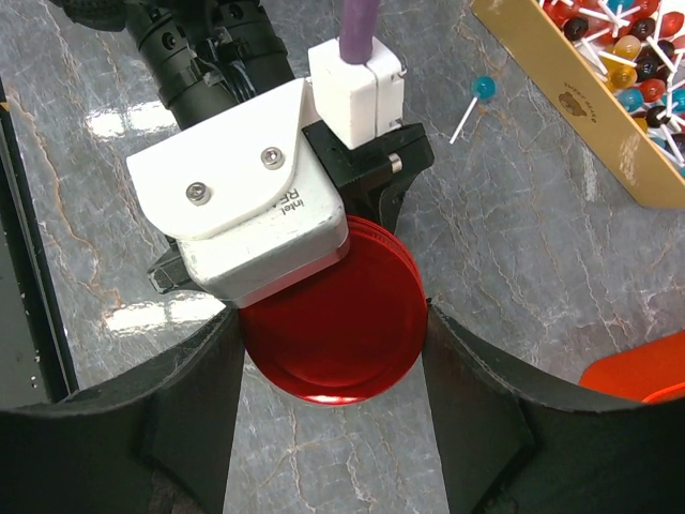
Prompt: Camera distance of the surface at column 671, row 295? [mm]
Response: 291 mm

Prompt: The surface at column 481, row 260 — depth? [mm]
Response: 283 mm

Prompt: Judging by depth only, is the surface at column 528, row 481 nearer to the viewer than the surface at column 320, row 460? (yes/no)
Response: yes

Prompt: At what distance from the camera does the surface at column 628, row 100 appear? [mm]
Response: 258 mm

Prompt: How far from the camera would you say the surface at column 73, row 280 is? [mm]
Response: 277 mm

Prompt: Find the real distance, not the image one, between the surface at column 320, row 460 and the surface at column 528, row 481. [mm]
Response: 261 mm

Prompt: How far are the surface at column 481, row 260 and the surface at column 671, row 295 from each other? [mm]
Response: 140 mm

